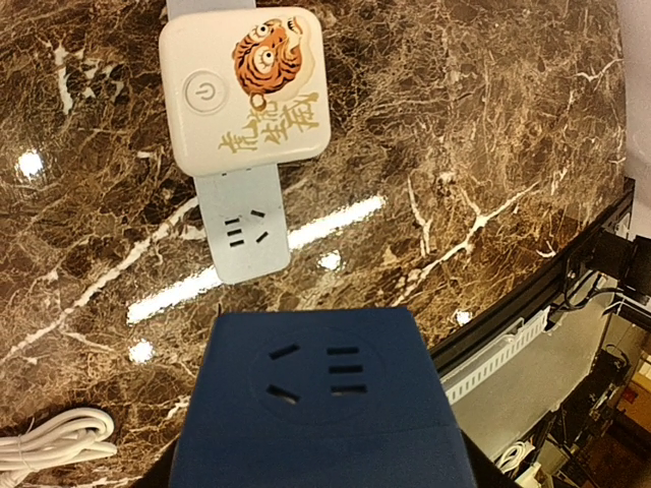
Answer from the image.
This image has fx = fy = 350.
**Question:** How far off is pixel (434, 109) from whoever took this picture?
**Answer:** It's about 23.7cm away.

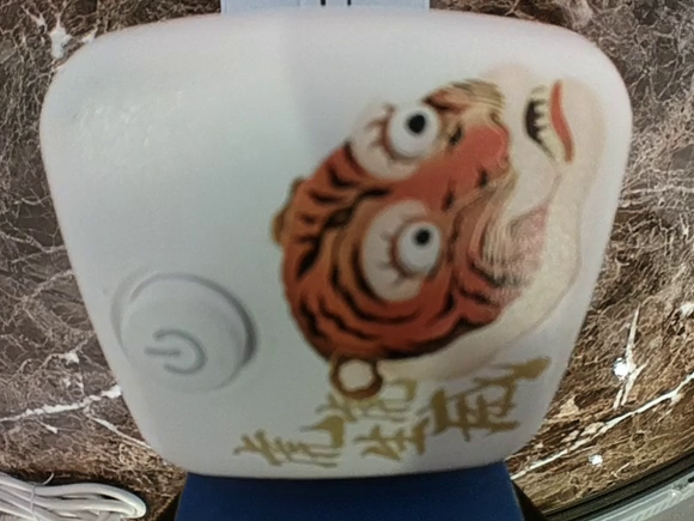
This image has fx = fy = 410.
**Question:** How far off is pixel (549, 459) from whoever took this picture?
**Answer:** It's about 19.9cm away.

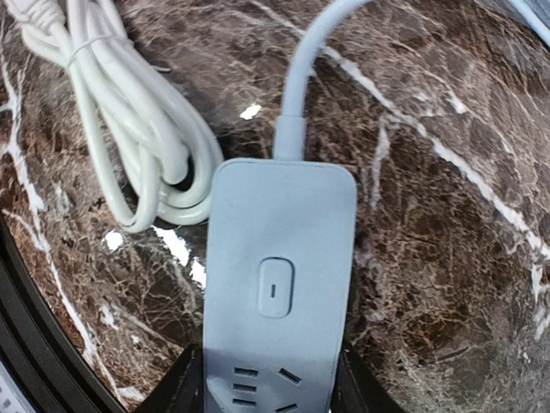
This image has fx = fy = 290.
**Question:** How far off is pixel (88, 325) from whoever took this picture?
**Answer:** It's about 11.8cm away.

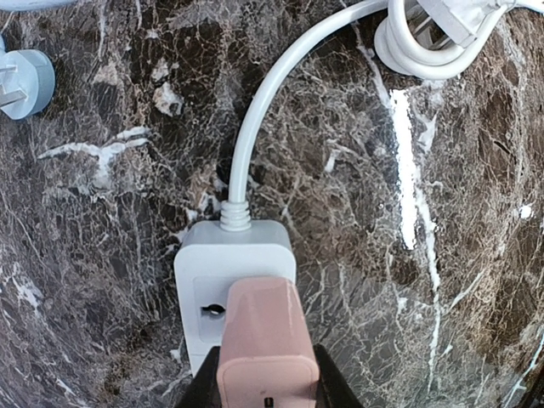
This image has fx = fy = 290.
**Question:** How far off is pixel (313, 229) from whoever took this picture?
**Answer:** It's about 14.1cm away.

